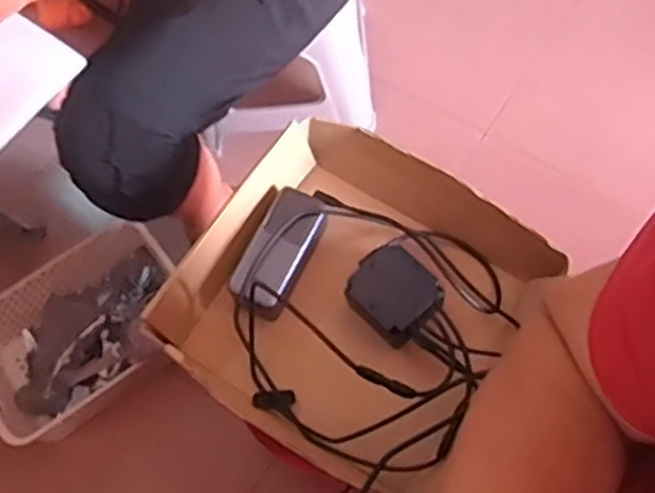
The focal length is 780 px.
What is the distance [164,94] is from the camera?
2.738 ft

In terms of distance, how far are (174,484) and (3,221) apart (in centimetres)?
45.6

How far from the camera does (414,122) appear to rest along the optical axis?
128.5 centimetres

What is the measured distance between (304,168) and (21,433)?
1.797ft

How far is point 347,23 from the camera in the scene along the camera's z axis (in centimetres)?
121.4

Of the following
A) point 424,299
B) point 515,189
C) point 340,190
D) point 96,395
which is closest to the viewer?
point 424,299

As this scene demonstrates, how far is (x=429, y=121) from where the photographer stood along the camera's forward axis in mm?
1289

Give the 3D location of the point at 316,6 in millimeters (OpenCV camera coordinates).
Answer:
(-12, -279, 925)

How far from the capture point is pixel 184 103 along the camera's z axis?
0.84 m

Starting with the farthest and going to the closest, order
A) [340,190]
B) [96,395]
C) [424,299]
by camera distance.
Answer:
[96,395] > [340,190] > [424,299]

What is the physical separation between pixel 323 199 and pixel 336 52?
1.460 feet

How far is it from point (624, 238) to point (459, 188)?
1.786 feet

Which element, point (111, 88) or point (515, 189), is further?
point (515, 189)

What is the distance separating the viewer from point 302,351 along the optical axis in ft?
2.62

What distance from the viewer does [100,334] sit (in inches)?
43.00

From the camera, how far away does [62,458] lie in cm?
107.1

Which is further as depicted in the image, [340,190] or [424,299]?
[340,190]

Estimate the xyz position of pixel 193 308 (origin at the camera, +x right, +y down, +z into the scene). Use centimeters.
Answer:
(-13.4, 6.2, 78.9)

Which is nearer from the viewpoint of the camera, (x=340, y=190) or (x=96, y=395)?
(x=340, y=190)

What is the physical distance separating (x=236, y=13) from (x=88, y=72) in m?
0.17

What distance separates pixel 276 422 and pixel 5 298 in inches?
20.74

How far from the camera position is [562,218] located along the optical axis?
1.25 meters

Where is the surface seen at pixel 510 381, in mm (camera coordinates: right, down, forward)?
(76, 56, 321)
